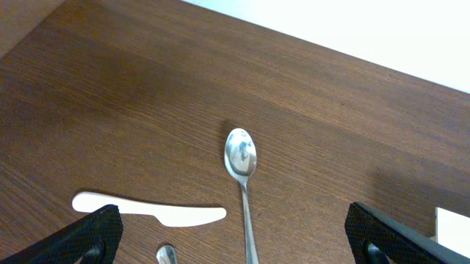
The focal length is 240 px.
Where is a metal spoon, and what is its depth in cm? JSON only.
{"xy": [240, 151], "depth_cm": 29.6}
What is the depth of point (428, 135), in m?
0.348
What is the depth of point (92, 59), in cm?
36.7
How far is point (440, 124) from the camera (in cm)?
35.8
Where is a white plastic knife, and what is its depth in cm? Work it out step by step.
Pixel: (177, 216)
Endpoints: (72, 202), (219, 219)
Apparent size = sqrt((219 - 72)^2 + (219 - 202)^2) = 148 px
Actual size ≈ 17.1 cm
Distance from the camera = focal length * actual size / apparent size = 240 * 17.1 / 148 = 27.7 cm
